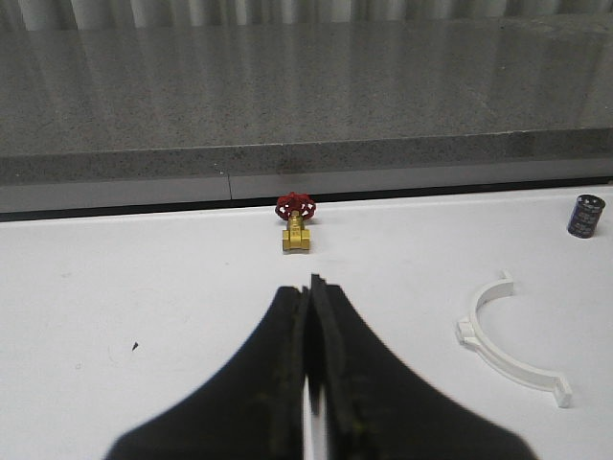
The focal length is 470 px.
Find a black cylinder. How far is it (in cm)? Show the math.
Position in the image: (588, 208)
Edge pixels: (579, 237), (592, 196)
Size in the image = √((592 - 579)² + (237 - 196)²) = 43 px
Actual size ≈ 5.2 cm
Distance from the camera = focal length · actual size / size in the image = 470 · 5.2 / 43 = 56.8 cm
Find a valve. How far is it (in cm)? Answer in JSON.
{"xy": [294, 208], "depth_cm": 59.5}
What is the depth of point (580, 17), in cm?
107.8
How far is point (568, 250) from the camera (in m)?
0.554
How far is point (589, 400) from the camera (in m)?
0.398
